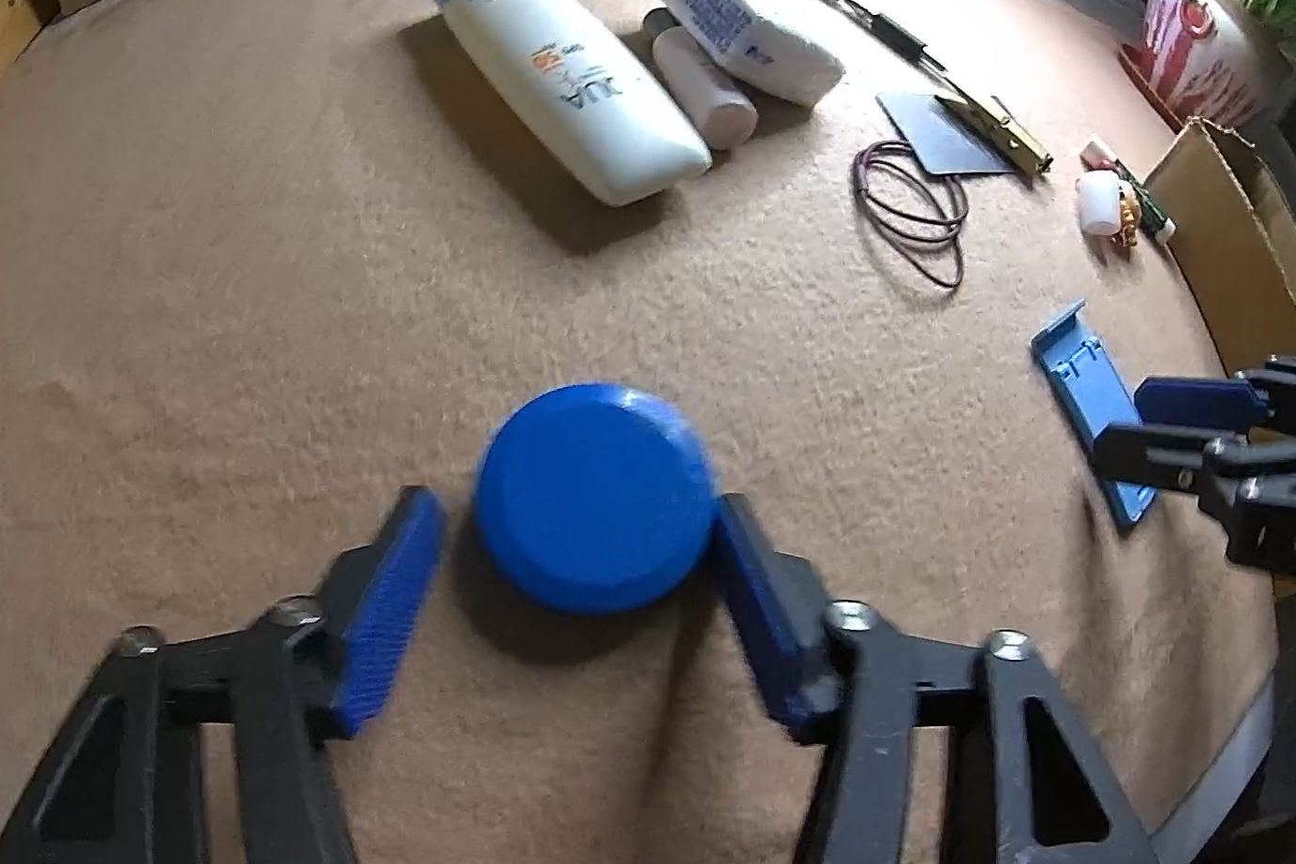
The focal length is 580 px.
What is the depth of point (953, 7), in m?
0.267
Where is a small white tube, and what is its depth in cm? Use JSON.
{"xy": [708, 96], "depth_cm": 16.7}
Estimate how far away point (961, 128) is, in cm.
20.0
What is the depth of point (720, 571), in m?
0.113
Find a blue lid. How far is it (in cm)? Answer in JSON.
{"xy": [594, 510], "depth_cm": 11.0}
